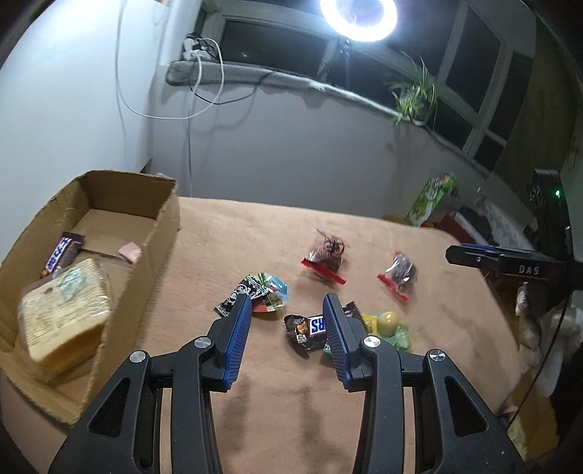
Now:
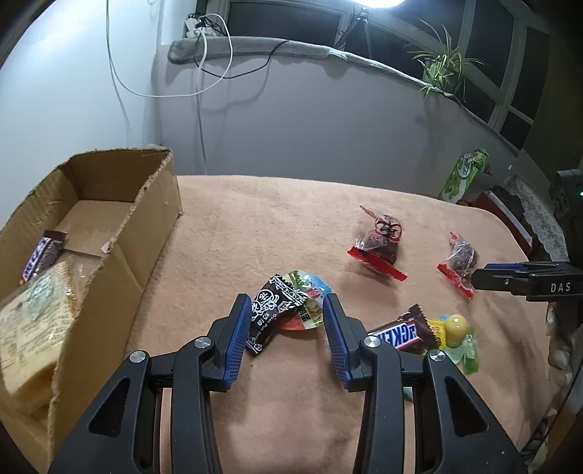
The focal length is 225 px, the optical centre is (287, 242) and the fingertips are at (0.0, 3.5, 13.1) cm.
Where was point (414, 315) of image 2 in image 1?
[349, 309]
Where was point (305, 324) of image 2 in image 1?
[267, 308]
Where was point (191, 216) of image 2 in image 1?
[187, 230]
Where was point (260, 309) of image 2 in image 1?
[237, 297]
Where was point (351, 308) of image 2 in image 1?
[301, 302]
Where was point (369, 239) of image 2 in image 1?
[318, 253]
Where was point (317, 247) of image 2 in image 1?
[280, 258]
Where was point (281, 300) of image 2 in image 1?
[251, 291]
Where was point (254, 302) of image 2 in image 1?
[234, 292]
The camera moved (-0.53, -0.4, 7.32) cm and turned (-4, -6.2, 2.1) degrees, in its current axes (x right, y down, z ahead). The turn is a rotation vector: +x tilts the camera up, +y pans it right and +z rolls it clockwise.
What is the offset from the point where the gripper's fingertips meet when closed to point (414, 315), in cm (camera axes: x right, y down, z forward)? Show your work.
Match in image 1: (349, 309)
Lens distortion: too large to triangulate
Estimated depth ≈ 14.7 cm
Right of the camera ≈ 9.8 cm
Down from the camera ≈ 5.7 cm
From the fingertips = (right, down, depth) − fingertips = (9.8, 5.7, 14.7) − (0.0, 3.5, 13.1) = (9.8, 2.2, 1.6) cm
Between the fingers? no
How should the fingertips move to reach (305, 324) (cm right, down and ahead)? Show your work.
Match in image 1: (267, 308)
Lens distortion: small
Corrected for the turn = (267, 308) rotated by (4, 6.2, -2.1) degrees = (294, 291)
Disparity in y = 291 − 324 = -33 px
Pixels from centre = 291 − 242 = 49 px
Depth = (focal length × move down − pixels from centre × move ahead) ÷ disparity = (225 × (-0.4) − 49 × 7.32) ÷ (-33) = (-90 − 358.68) ÷ (-33) = -448.68 ÷ (-33) = 13.6 cm
Right of the camera ≈ 1.1 cm
Down from the camera ≈ 5.2 cm
From the fingertips = (right, down, depth) − fingertips = (1.1, 5.2, 13.6) − (0.0, 3.5, 13.1) = (1.1, 1.7, 0.5) cm
Between the fingers? no
